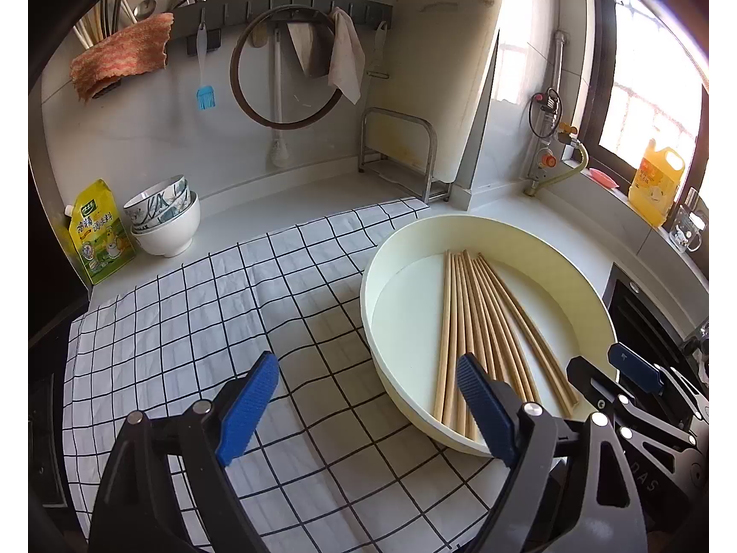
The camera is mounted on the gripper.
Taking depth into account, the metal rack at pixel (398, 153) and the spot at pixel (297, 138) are 21 cm apart.
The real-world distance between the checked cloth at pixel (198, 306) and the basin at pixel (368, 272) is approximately 23 cm.
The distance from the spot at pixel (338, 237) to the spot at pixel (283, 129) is 23 cm.
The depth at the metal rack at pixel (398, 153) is 48 cm.
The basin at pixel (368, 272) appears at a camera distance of 23 cm.
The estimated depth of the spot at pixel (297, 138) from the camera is 47 cm.
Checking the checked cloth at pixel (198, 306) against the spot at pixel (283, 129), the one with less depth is the checked cloth at pixel (198, 306).
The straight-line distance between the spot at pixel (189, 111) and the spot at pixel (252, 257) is 31 cm.
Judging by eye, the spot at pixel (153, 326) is 26 cm from the camera.
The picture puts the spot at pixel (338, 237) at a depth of 39 cm.
